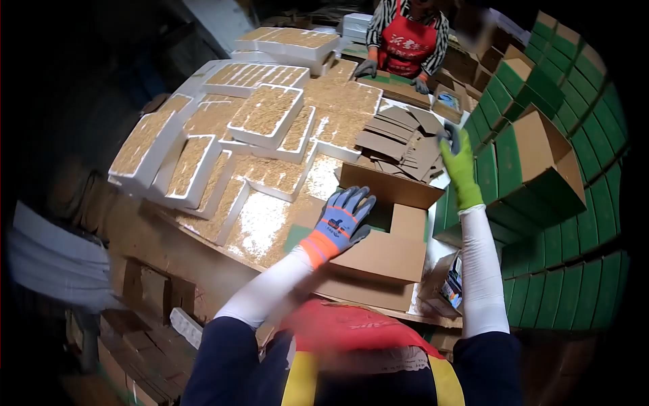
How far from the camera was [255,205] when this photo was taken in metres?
0.725

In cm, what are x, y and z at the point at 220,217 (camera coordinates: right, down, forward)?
(-32.4, 4.6, 62.3)

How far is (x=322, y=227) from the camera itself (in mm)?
420

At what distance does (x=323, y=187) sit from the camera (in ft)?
2.476

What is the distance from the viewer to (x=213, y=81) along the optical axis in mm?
845

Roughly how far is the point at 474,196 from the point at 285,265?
1.243 ft

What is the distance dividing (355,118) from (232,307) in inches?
31.06

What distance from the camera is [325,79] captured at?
36.37 inches

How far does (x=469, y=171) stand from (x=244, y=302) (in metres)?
0.478

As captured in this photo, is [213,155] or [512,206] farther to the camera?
[213,155]

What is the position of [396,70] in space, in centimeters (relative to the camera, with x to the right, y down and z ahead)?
(49.1, -84.7, 106.5)

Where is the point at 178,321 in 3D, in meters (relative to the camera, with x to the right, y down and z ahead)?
(-0.829, 0.694, 0.853)

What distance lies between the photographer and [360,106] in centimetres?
83.9

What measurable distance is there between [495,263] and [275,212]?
0.657m

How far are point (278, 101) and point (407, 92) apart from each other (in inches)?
29.12

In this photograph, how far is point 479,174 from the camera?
463 mm

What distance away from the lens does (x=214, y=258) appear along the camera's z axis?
1.681 m

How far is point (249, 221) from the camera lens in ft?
2.293

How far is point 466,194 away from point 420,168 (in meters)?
0.404
